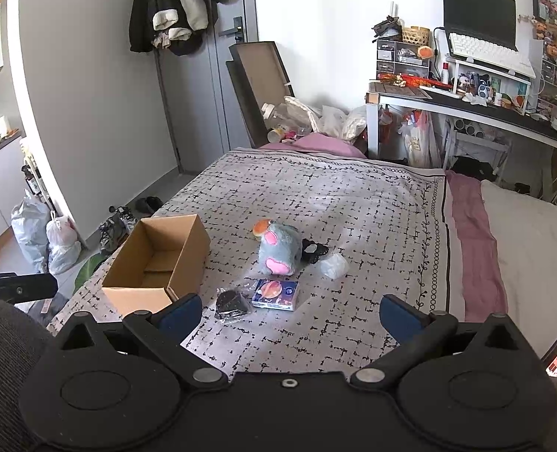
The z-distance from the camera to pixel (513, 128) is 60.4 cm.
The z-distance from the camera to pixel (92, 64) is 108.5 cm.
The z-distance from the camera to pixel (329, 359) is 37.5 cm.
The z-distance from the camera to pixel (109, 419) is 3.6 cm.
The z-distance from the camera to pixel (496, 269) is 42.0 cm.
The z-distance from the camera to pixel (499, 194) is 65.4 cm.
